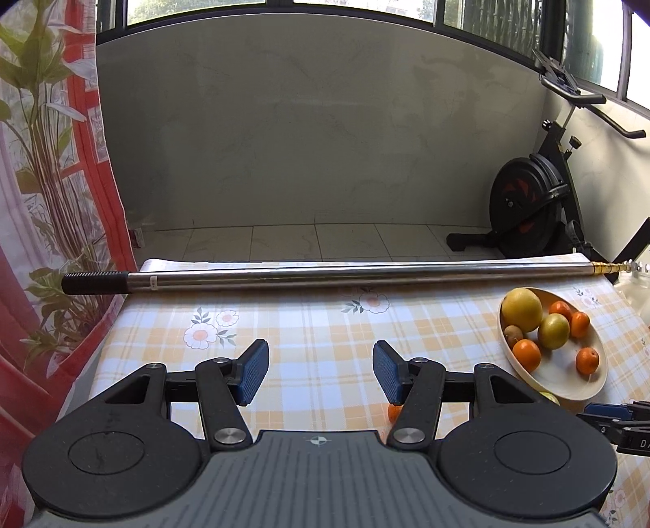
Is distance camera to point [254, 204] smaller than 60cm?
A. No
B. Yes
A
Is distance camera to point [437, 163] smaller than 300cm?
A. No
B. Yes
B
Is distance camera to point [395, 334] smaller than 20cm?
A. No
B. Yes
A
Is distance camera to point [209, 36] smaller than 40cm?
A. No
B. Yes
A
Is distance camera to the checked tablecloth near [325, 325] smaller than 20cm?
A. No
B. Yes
A
